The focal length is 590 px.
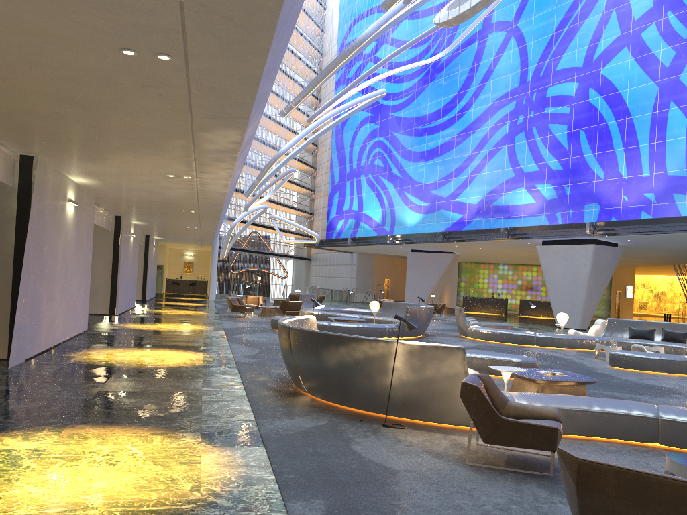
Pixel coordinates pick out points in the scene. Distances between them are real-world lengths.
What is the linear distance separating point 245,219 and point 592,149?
33260 mm

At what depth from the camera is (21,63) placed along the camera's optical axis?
542 cm

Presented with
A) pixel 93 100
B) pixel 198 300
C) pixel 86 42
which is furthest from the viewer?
pixel 198 300

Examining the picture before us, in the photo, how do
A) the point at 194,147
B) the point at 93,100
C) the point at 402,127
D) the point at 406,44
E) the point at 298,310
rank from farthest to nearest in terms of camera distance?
the point at 402,127 → the point at 406,44 → the point at 298,310 → the point at 194,147 → the point at 93,100

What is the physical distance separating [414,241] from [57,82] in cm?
3042

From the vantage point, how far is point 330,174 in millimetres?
48381

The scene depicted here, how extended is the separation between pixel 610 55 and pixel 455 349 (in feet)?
81.7

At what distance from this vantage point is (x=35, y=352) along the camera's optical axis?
1054 centimetres

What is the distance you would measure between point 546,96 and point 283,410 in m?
26.8

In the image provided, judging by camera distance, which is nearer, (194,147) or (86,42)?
(86,42)

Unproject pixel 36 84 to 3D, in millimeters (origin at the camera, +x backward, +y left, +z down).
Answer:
(-6018, 3107, -1961)

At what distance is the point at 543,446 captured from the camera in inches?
211

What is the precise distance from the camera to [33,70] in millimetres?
5604

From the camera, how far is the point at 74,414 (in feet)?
21.5

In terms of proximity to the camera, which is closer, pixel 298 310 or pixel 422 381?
pixel 422 381

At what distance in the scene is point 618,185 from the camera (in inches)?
1016

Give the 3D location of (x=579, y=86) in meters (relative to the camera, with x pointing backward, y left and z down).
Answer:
(-27.80, -11.06, -8.93)

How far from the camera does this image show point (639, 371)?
13.4 m

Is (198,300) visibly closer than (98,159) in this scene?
No

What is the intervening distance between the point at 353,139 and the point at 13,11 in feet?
138

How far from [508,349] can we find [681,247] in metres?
15.3

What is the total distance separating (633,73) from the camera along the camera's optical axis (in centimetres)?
2545

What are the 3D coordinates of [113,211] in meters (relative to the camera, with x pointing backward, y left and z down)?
(-19.19, 7.42, -2.14)
